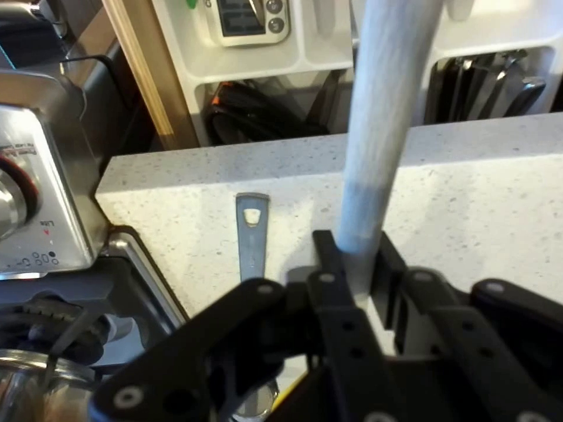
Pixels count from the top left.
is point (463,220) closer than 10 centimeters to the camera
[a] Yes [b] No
[b]
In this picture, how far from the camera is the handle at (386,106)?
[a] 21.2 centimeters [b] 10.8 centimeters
[b]
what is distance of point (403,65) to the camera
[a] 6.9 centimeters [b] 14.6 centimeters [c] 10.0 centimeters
[c]
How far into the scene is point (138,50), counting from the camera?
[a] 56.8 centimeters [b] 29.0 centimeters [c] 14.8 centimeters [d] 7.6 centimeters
[b]
